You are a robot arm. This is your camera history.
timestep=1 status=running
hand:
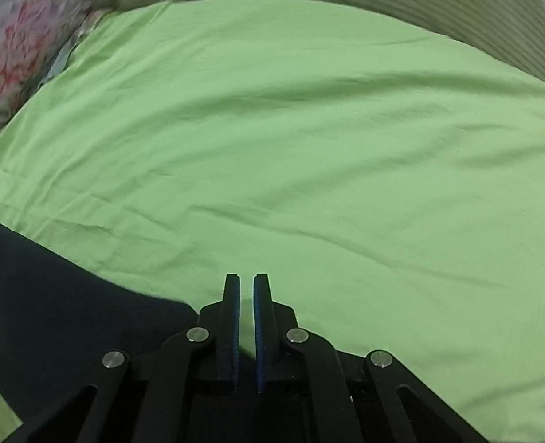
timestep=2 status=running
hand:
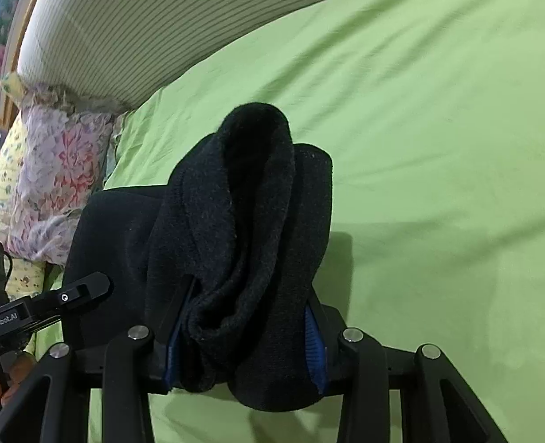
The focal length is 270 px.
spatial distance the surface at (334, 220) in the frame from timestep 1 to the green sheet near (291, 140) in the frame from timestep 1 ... 2.4 in.
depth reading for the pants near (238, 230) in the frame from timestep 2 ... 3.8 in.
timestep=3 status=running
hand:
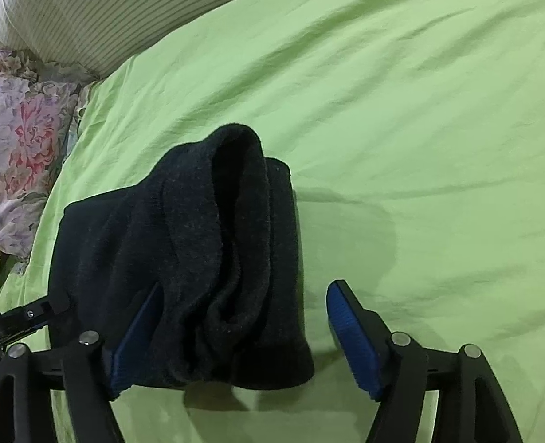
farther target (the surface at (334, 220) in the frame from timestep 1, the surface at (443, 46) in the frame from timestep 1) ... The surface at (443, 46) in the frame from timestep 1.
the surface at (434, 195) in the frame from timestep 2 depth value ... 6.6 in.
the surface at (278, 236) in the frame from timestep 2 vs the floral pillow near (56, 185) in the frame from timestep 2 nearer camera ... The surface at (278, 236) in the frame from timestep 2.
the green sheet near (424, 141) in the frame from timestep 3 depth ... 5.6 in.
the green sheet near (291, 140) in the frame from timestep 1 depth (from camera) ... 7.0 in.
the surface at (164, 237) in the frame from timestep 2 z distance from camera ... 4.3 in.
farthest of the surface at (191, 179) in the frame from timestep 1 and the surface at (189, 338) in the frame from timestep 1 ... The surface at (191, 179) in the frame from timestep 1.
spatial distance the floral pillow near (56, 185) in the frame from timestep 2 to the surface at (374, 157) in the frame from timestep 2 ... 22.4 in.
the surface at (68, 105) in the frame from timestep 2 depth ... 17.4 in.
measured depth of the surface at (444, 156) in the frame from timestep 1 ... 6.7 in.
